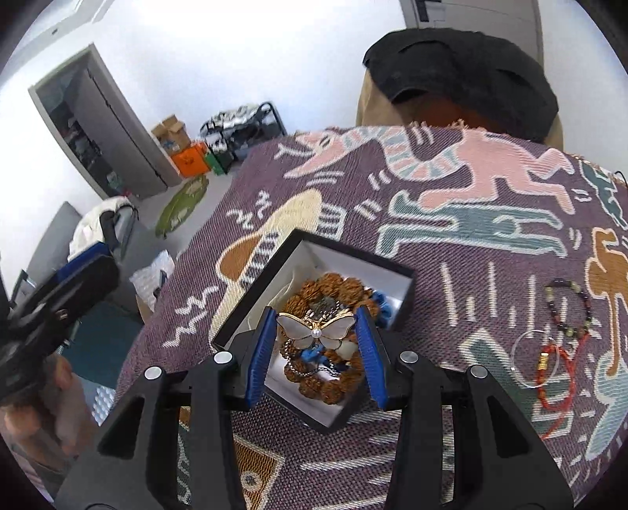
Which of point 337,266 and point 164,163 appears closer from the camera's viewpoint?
point 337,266

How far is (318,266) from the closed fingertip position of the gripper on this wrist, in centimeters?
9.6

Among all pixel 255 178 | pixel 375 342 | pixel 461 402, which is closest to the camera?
pixel 461 402

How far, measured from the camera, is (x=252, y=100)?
1583mm

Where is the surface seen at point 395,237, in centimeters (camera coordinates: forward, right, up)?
(23.8, 8.4, 1.4)

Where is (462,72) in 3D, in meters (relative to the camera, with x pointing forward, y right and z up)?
(0.342, 0.324, 0.390)

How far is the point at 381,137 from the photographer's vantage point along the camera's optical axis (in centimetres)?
32.9

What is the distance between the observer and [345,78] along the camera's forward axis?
1289 mm

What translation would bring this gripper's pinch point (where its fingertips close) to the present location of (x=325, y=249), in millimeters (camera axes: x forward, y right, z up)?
(67, 8, 38)

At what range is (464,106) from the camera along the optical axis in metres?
0.39

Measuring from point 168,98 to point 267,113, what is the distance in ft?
3.75

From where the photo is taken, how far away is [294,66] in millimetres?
1279

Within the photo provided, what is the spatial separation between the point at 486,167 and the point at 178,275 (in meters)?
0.44

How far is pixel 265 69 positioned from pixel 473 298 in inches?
72.10

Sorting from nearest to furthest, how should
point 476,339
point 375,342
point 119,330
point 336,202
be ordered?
point 375,342 → point 476,339 → point 336,202 → point 119,330

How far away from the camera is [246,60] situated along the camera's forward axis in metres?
1.28

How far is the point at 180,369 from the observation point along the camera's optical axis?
0.708 feet

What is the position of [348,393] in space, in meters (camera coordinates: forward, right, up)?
(0.152, 0.025, -0.103)

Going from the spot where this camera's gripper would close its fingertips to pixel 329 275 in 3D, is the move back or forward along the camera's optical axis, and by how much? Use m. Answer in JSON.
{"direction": "forward", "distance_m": 0.056}

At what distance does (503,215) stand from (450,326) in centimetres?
14.8

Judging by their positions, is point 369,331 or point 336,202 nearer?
point 369,331

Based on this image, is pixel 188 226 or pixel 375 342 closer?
pixel 375 342

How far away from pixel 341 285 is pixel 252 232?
171 mm

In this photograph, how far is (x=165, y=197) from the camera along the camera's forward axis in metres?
2.34

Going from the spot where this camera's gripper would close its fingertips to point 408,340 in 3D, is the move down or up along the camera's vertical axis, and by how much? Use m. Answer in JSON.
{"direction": "down", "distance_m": 0.036}

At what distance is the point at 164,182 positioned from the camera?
2426 mm

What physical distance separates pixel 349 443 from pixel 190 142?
8.736 ft
